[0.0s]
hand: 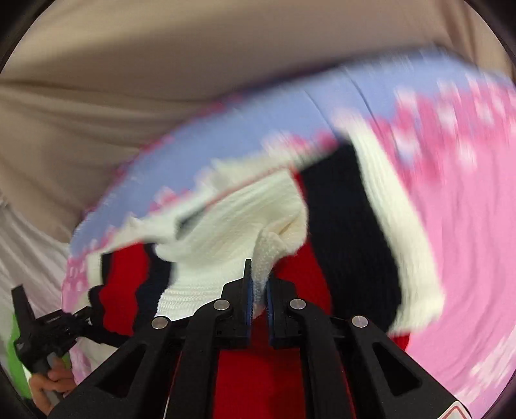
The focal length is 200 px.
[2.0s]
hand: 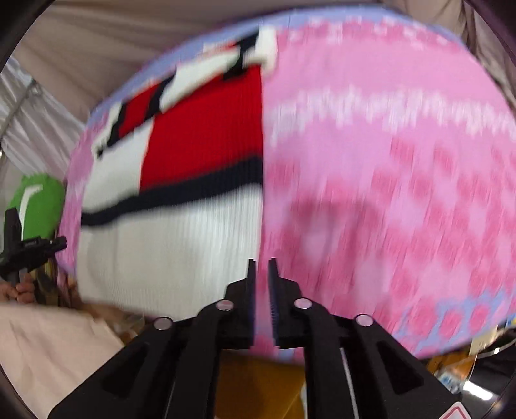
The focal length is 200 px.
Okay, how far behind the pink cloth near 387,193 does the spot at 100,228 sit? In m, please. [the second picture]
approximately 0.126 m

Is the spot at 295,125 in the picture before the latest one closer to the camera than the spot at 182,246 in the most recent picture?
no

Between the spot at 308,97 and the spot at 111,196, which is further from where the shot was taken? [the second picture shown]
the spot at 111,196

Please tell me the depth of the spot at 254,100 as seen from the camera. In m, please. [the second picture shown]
approximately 0.218 m

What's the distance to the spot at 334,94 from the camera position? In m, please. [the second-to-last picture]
approximately 0.227 m

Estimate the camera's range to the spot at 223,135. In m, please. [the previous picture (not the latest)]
approximately 0.303 m

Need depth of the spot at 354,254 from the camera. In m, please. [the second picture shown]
approximately 0.143 m

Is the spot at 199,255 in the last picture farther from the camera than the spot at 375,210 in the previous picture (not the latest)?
yes

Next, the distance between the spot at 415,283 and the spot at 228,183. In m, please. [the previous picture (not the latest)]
approximately 0.213 m

